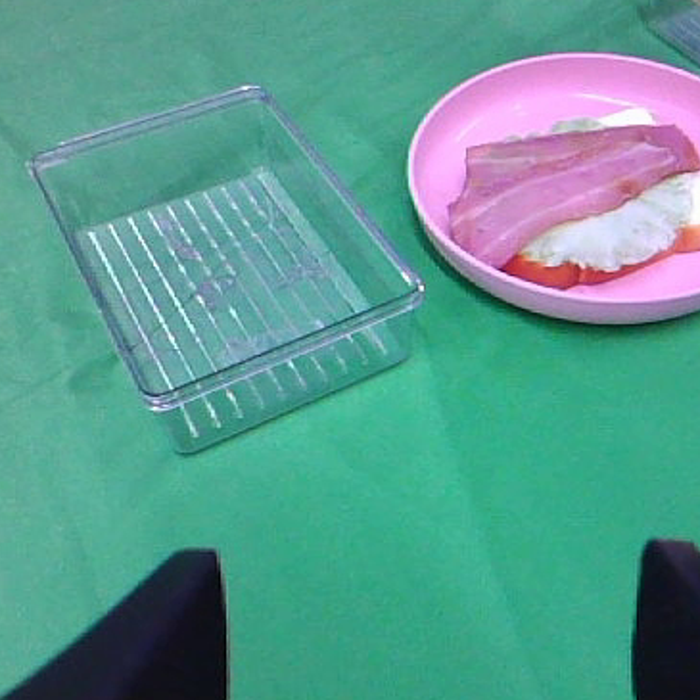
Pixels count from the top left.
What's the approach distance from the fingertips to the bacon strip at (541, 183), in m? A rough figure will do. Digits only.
0.40
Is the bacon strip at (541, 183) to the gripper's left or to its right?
right
